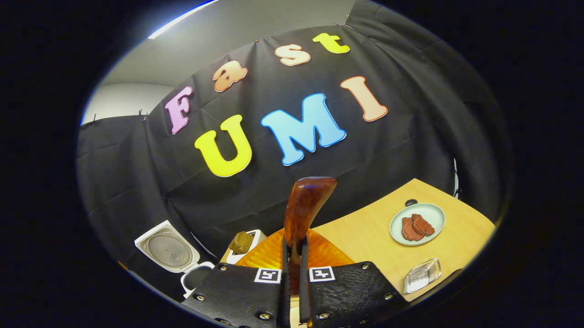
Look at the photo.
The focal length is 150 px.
Which is closer to the camera if you compare the wooden spoon at <303, 214> and the table at <365, 237>? wooden spoon
How far back from the lens is pixel <362, 161>, in cm? A rough figure will do. 68
please estimate depth for pixel <274, 145>
Report lengths in cm. A rough figure will do. 71
Estimate the camera's range to pixel <401, 113>. Report lengths in cm. A rough figure will do. 60
Pixel <377, 241> vs pixel <369, 142>: is the first one farther from the camera? (yes/no) no
Say the depth of pixel <360, 104>. Report lengths in cm. A rough figure will do. 64
Pixel <251, 166> — depth, in cm? A rough figure will do. 74
